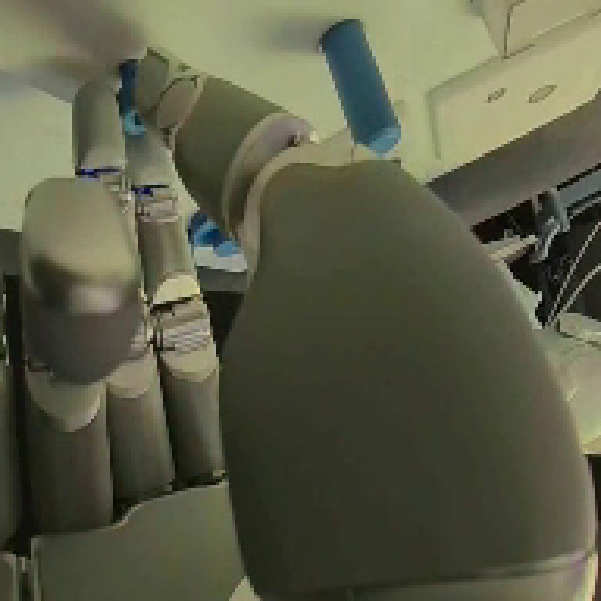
- closer: the spot at pixel 48,151 or the spot at pixel 104,57: The spot at pixel 104,57.
- camera-to-spot at pixel 73,7 distance: 4 in.
- the spot at pixel 267,32 camera range: 5 in.
- the spot at pixel 48,151 to the spot at pixel 73,7 straight line: 3 in.
- the spot at pixel 61,114 observed depth: 5 in.
